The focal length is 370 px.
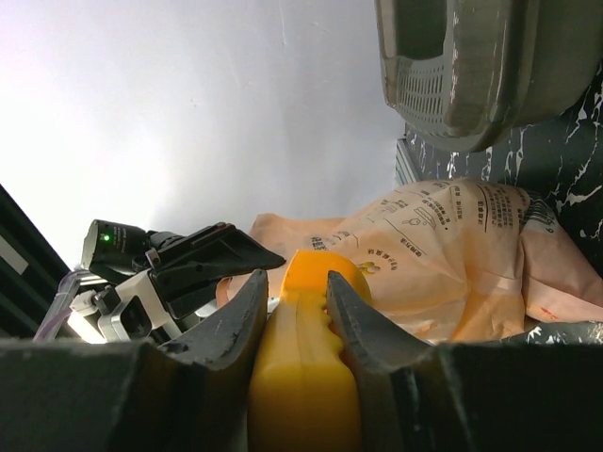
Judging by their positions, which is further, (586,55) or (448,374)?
(586,55)

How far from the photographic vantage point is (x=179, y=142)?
2.571 feet

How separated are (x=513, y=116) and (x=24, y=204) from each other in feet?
3.413

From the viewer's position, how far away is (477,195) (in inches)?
10.98

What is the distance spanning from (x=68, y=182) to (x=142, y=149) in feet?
0.696

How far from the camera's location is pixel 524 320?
0.272 m

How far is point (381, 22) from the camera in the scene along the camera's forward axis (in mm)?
415

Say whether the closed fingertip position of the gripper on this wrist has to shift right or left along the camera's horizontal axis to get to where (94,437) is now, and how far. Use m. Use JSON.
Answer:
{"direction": "left", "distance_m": 0.019}

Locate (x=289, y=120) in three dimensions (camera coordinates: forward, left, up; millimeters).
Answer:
(759, 32, 226)

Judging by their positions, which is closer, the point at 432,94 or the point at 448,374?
the point at 448,374

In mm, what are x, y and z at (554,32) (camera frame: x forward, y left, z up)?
(197, -134, 106)

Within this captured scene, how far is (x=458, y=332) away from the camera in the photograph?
0.894ft

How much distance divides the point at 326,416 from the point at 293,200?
2.784ft

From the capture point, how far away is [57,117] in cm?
72.8

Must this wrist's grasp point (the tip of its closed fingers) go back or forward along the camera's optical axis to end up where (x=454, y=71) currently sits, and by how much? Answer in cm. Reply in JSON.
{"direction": "forward", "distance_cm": 7.0}

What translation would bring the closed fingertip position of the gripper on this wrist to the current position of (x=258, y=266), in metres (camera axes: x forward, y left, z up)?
(0.207, 0.043, -0.015)

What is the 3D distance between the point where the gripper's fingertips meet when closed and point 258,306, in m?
0.045

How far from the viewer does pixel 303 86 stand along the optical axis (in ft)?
2.326

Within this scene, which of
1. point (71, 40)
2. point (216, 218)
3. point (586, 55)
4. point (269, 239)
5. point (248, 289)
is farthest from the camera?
point (216, 218)

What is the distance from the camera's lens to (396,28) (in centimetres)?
40.8

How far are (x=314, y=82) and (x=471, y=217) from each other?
1.711 ft

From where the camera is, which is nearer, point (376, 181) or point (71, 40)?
point (71, 40)

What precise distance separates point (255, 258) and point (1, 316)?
1277 mm

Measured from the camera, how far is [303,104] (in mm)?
734

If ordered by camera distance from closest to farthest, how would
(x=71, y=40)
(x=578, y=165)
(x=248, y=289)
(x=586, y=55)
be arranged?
(x=248, y=289) < (x=586, y=55) < (x=578, y=165) < (x=71, y=40)

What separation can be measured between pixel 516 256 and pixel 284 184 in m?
0.659

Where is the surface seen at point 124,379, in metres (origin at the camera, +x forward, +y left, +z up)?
(0.038, 0.019, -0.016)
